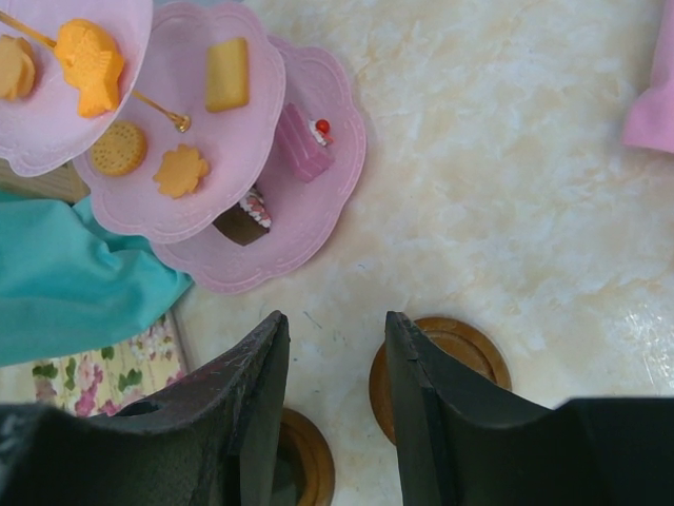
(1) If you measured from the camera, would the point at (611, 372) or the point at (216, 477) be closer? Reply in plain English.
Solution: Of the two, the point at (611, 372) and the point at (216, 477), the one nearest the camera is the point at (216, 477).
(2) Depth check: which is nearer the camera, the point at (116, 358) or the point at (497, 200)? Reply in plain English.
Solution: Of the point at (116, 358) and the point at (497, 200), the one in front from the camera's view is the point at (497, 200).
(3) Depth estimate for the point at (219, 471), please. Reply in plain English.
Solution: From the lens, the point at (219, 471) is about 6.7 centimeters away.
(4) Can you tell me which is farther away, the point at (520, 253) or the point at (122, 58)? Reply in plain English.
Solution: When the point at (520, 253) and the point at (122, 58) are compared by camera distance, the farther is the point at (520, 253).
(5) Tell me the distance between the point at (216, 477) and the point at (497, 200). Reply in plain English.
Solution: Measured in 3D, the distance from the point at (216, 477) to the point at (497, 200) is 33.6 centimeters.
